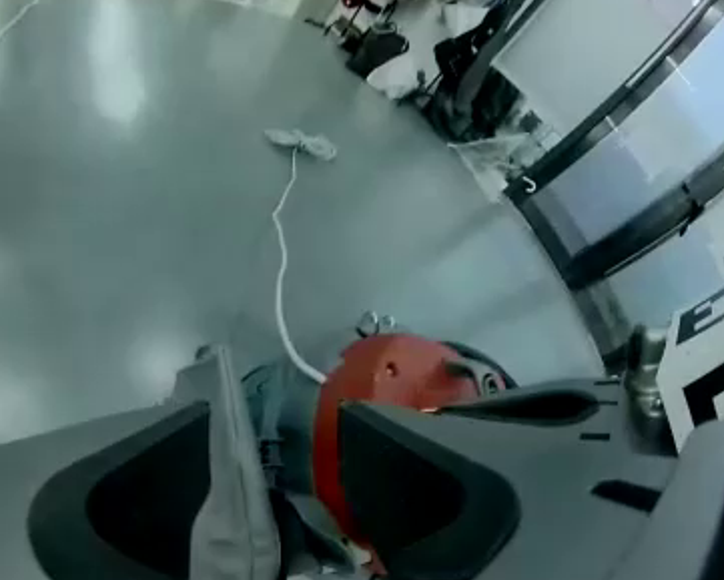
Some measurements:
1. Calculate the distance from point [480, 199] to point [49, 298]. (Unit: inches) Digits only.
87
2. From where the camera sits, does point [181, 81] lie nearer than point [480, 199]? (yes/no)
yes
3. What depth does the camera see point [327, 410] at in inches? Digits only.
9
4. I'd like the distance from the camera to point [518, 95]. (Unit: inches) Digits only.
92
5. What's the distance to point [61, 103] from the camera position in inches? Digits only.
19
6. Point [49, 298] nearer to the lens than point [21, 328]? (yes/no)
no
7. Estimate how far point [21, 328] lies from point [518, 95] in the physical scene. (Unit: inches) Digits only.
131
